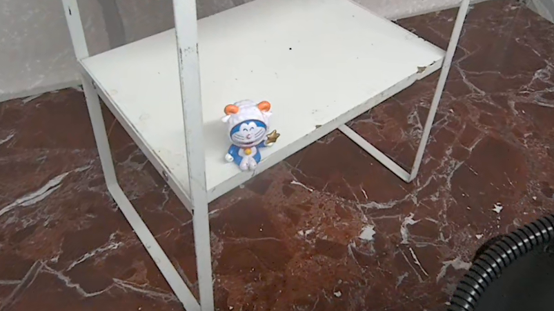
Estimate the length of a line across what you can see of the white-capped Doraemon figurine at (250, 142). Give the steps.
Real size ≈ 4.9 cm
Edges: (248, 100), (252, 169)
Apparent size = √((252 − 248)² + (169 − 100)²) = 69 px
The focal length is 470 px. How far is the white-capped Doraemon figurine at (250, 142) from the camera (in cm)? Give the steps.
Depth = focal length × real size ÷ apparent size = 470 × 4.9 ÷ 69 = 33.4 cm
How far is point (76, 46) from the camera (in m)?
0.421
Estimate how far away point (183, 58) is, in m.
0.241
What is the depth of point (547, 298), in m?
0.199
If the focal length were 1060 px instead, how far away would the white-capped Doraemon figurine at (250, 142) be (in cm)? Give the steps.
Depth = focal length × real size ÷ apparent size = 1060 × 4.9 ÷ 69 = 75.3 cm
